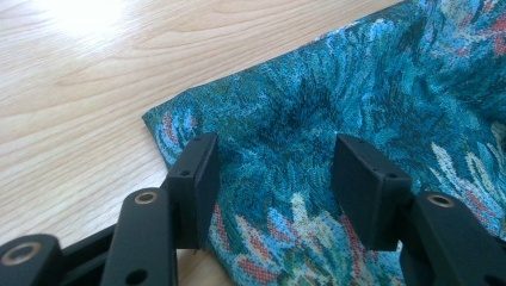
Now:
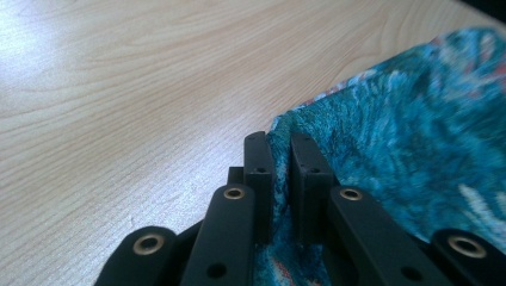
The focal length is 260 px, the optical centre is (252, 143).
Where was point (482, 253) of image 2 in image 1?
on the gripper
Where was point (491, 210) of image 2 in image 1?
moved
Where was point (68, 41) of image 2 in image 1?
out of view
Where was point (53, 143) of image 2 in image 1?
[241, 49]
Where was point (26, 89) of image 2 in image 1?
[216, 11]
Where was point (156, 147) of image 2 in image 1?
hidden
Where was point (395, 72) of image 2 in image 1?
moved
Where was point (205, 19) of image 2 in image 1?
out of view
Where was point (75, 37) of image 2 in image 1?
out of view
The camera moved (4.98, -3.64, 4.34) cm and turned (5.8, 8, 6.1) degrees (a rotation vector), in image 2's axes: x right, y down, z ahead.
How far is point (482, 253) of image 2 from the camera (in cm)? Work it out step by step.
Same point in image 1: it moves with the camera, so can't triangulate
Estimated depth ≈ 5.3 cm
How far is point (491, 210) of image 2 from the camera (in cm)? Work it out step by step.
Same point in image 1: it moved, so can't triangulate
Estimated depth ≈ 10.6 cm
